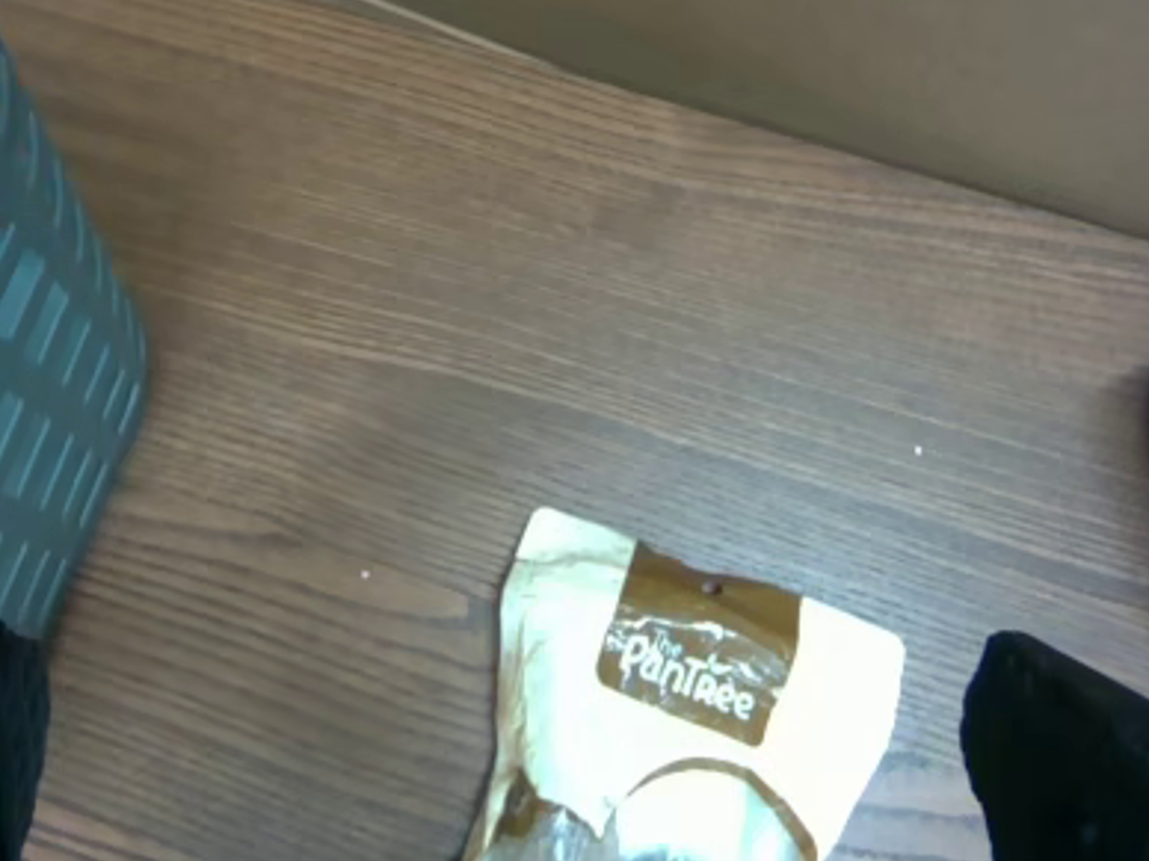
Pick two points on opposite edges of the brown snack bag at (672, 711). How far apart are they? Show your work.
Real span ~ 14.8 cm
Endpoints: (498, 686), (885, 742)
Span in the image = sqrt((885 - 498)**2 + (742 - 686)**2) = 391 px
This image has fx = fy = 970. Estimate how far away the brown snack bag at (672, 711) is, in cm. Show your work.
Depth = focal length * real span / span in the image = 970 * 14.8 / 391 = 36.7 cm
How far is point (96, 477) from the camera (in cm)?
35.3
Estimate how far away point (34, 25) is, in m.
0.489
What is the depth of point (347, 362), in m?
0.426
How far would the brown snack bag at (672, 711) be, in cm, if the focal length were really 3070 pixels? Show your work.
Depth = focal length * real span / span in the image = 3070 * 14.8 / 391 = 116.2 cm
